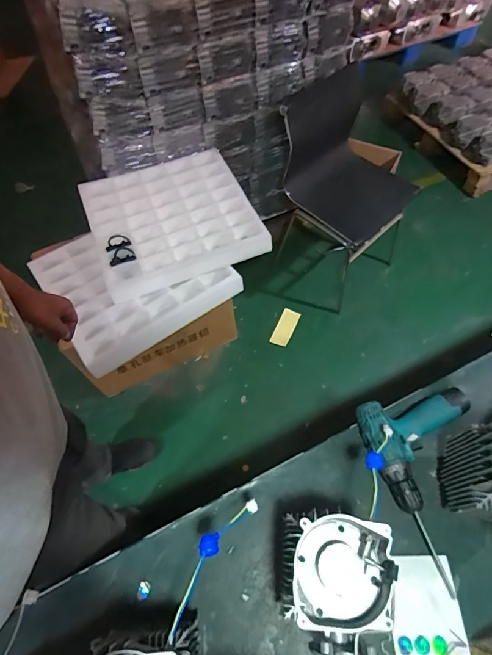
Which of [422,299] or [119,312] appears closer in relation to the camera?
[119,312]

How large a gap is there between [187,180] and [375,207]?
69.6cm

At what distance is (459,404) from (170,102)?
4.197 feet

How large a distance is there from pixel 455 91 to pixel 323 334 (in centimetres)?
168.0

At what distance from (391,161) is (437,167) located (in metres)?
0.437

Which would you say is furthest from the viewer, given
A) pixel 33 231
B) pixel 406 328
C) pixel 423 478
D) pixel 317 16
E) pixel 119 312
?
pixel 33 231

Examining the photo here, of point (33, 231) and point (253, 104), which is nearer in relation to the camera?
point (253, 104)

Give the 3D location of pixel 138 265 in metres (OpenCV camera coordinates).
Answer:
(-0.333, -0.194, 1.166)

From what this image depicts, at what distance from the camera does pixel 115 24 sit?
3.595ft

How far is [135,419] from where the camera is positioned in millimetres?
1483

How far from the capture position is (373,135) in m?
2.284

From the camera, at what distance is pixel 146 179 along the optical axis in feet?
4.503

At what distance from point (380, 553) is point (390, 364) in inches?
44.94

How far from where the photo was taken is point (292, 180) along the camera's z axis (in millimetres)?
1373

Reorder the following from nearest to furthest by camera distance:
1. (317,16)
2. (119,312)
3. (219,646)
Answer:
(219,646)
(119,312)
(317,16)

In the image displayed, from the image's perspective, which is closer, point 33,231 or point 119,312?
point 119,312

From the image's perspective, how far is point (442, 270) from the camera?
1.826m

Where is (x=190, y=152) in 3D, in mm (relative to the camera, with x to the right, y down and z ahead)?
(-210, -665, 1431)

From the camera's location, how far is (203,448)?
141.1cm

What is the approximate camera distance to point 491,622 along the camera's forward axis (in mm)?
536

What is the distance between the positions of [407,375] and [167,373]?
0.968 metres

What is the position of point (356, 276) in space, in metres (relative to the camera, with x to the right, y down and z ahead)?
(0.524, -0.239, 1.764)

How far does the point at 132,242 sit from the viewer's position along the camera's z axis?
1.218 m
